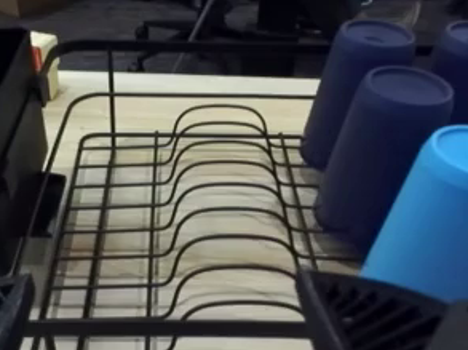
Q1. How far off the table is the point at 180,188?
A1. 0.0 centimeters

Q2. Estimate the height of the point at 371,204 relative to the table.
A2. 5.8 centimeters

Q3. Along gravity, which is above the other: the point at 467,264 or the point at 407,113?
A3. the point at 407,113

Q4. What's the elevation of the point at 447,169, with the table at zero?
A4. 12.2 centimeters

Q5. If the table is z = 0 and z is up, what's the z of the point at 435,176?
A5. 11.5 centimeters

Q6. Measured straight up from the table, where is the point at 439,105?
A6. 12.5 centimeters

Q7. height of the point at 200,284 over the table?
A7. 0.0 centimeters

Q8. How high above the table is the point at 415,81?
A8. 12.5 centimeters

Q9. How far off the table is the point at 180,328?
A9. 9.7 centimeters

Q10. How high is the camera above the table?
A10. 28.4 centimeters

